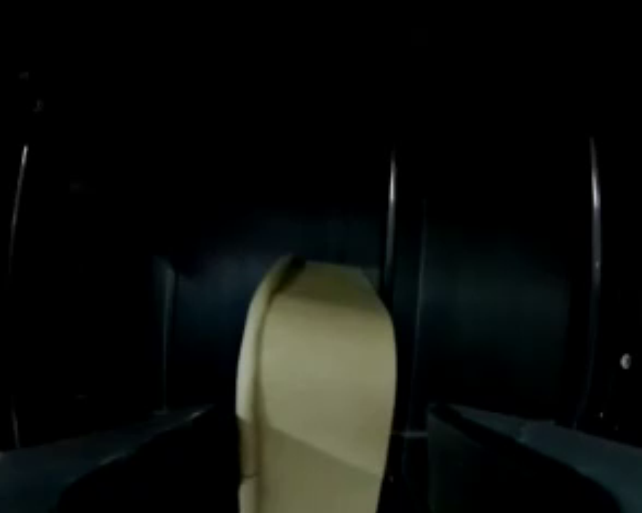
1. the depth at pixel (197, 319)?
Maybe 36.9 cm.
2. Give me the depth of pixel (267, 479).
About 8.8 cm.
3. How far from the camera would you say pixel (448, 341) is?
Looks like 35.4 cm.
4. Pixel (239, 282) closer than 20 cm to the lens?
No.
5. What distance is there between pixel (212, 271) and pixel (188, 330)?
Straight line: 7.7 cm.
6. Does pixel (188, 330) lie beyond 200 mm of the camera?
Yes.
